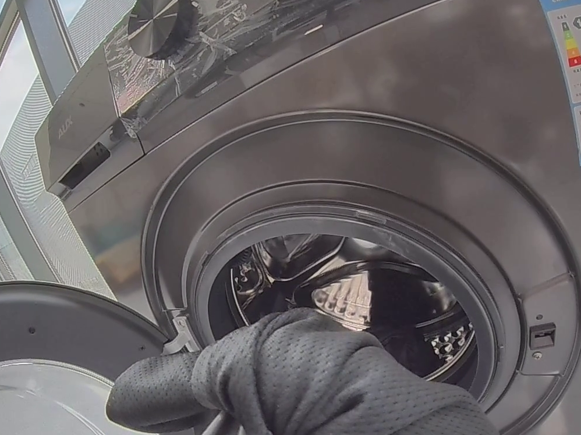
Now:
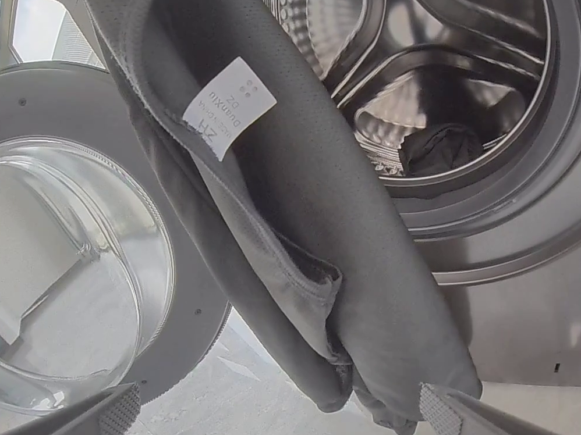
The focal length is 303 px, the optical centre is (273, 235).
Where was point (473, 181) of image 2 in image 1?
hidden
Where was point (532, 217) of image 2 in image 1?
out of view
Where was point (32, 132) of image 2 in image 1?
[40, 356]
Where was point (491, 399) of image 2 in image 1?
out of view
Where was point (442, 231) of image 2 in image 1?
out of view
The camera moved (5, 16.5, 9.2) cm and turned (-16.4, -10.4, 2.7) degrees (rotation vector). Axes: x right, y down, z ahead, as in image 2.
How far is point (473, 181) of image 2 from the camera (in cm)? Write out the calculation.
Same point in image 1: hidden, so can't triangulate
Estimated depth ≈ 26.4 cm
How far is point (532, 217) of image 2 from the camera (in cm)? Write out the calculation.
Same point in image 1: out of view, so can't triangulate
Estimated depth ≈ 20.5 cm
